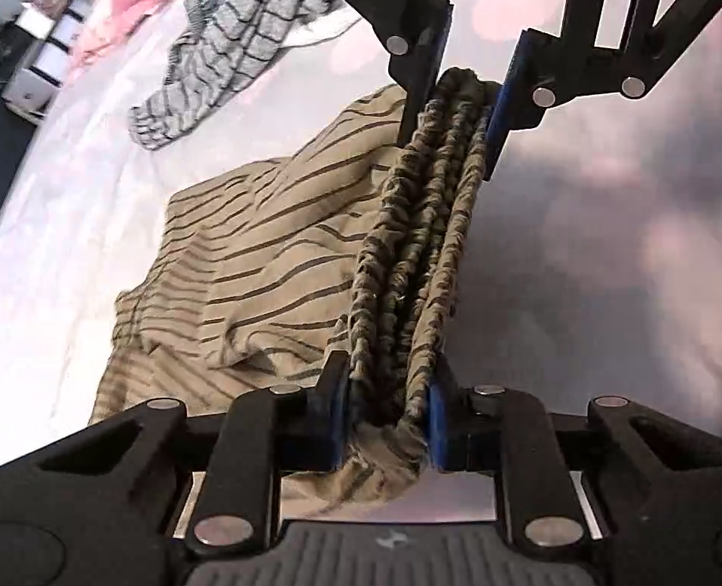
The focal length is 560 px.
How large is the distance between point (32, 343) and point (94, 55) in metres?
0.889

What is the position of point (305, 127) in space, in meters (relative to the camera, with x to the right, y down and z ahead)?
(-0.041, -0.121, 0.400)

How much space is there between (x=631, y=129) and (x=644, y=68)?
8.0 cm

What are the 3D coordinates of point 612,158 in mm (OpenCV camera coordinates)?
(112, -58, 228)

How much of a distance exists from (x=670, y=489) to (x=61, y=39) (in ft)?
6.905

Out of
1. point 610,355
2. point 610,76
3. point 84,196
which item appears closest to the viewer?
point 610,76

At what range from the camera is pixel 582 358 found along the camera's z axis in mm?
209

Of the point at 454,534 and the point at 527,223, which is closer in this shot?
the point at 454,534

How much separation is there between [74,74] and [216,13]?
3.718 feet

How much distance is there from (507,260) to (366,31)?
24.3 centimetres

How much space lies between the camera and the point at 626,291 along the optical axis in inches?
8.13

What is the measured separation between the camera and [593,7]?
0.136 metres

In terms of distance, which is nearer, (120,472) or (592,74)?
(120,472)

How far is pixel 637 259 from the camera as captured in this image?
20.8 cm

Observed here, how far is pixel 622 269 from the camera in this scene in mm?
210

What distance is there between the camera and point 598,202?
226 millimetres

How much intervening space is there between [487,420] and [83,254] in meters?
0.668

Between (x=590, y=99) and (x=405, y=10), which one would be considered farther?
(x=590, y=99)

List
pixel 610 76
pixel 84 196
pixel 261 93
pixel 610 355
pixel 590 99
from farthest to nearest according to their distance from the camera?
1. pixel 84 196
2. pixel 261 93
3. pixel 590 99
4. pixel 610 355
5. pixel 610 76

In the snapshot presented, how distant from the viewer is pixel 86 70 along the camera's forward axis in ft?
4.081

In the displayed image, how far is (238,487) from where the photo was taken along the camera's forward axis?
73 millimetres

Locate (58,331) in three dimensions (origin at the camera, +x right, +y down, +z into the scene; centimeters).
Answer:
(-36.8, 5.5, 61.5)

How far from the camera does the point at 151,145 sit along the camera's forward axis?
0.617 m
